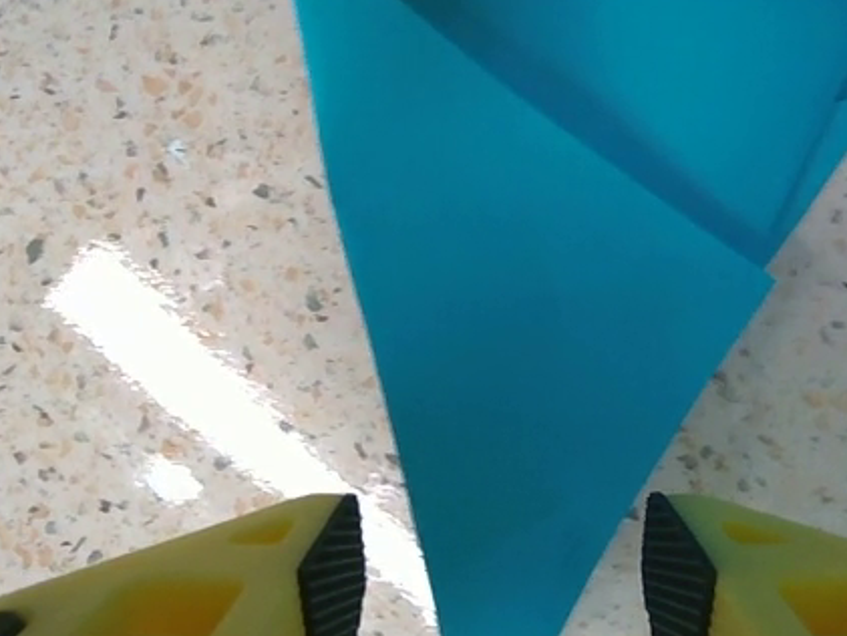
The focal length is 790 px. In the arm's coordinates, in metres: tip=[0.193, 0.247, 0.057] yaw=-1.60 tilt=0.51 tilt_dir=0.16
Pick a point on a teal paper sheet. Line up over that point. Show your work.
Teal paper sheet: pixel (580, 131)
Spot straight below the gripper: (528, 454)
Offset right in the image ≈ 0.010 m
Offset up in the image ≈ 0.054 m
Image right, in the arm's axes = (cos(yaw), sin(yaw)) = (cos(-1.60), sin(-1.60)) = (-0.029, -1.000)
Image up, in the arm's axes = (-sin(yaw), cos(yaw)) = (1.000, -0.029)
Move = offset right · image right + offset up · image up = 0.010 · (-0.029, -1.000) + 0.054 · (1.000, -0.029) = (0.054, -0.012) m
Goal = tip + move = (0.193, 0.247) + (0.054, -0.012) = (0.247, 0.235) m
Distance to move = √(0.054² + (-0.012)²) = 0.055 m
Lined up before the move (within 0.02 m)? 0.055 ≥ 0.02, so no
